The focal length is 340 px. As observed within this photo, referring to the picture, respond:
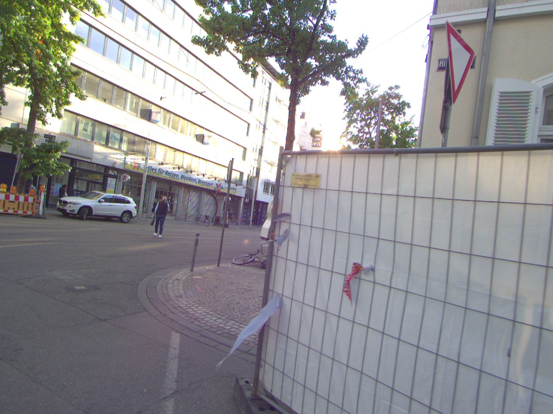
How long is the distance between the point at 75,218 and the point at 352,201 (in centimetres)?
2137

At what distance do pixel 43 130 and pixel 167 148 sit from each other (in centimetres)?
1131

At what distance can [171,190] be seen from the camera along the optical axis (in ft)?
109

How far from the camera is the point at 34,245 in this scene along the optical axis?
28.5 ft

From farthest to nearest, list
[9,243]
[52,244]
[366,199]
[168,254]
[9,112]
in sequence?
1. [9,112]
2. [168,254]
3. [52,244]
4. [9,243]
5. [366,199]

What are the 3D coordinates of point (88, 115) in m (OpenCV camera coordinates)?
(-13.52, -6.38, 24.31)

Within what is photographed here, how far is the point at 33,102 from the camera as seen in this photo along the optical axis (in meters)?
17.5

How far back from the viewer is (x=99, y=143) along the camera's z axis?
25.5 m

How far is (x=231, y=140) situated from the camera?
1602 inches

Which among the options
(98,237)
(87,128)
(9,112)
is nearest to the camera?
(98,237)

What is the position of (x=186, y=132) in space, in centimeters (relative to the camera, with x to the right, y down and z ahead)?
(-930, -733, 3488)

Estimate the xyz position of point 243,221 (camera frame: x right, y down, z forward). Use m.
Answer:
(-4.79, 2.03, 48.39)

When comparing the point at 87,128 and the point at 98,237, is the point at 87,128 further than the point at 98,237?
Yes

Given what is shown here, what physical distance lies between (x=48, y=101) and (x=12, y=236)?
1016 cm

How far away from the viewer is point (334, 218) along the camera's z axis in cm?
236

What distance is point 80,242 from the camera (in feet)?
33.6

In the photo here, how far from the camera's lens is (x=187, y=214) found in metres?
35.7

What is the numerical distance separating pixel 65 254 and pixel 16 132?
13.2 metres

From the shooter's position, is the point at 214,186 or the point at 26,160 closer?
the point at 26,160

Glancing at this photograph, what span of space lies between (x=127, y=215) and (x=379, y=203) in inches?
895

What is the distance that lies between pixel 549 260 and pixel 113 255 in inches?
366

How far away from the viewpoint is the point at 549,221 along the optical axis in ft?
5.11

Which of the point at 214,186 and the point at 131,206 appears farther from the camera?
the point at 214,186
